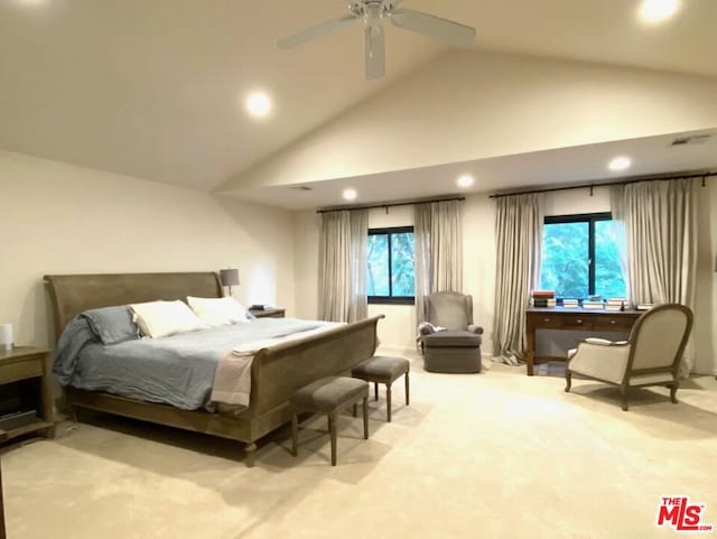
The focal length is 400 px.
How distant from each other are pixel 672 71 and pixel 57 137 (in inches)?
202

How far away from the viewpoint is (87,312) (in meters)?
3.54

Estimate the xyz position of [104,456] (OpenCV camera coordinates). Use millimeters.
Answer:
(-1829, 1348, 2906)

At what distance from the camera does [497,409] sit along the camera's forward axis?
3684mm

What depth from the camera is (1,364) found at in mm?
2900

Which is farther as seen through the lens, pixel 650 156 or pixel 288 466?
pixel 650 156

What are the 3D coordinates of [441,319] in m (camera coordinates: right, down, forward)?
(1.16, 0.70, 5.61)

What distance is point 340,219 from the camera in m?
6.58

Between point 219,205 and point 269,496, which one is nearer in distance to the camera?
point 269,496

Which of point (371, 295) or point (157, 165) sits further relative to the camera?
point (371, 295)

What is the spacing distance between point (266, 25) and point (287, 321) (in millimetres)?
2913

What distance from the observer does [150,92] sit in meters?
3.42

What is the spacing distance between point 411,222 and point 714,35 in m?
3.92

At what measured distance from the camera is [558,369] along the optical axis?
5074 millimetres

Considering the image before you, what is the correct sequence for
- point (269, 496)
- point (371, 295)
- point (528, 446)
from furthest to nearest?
1. point (371, 295)
2. point (528, 446)
3. point (269, 496)

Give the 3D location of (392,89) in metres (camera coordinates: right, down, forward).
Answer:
(0.37, -1.94, 4.34)

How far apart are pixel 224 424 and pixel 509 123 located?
351cm

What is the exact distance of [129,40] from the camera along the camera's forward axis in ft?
9.52

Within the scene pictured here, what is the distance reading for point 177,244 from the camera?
195 inches

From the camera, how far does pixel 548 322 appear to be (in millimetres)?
4672

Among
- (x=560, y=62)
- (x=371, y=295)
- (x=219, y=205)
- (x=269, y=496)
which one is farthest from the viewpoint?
(x=371, y=295)

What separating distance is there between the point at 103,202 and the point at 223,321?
5.68 feet

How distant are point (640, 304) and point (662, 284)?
32 centimetres
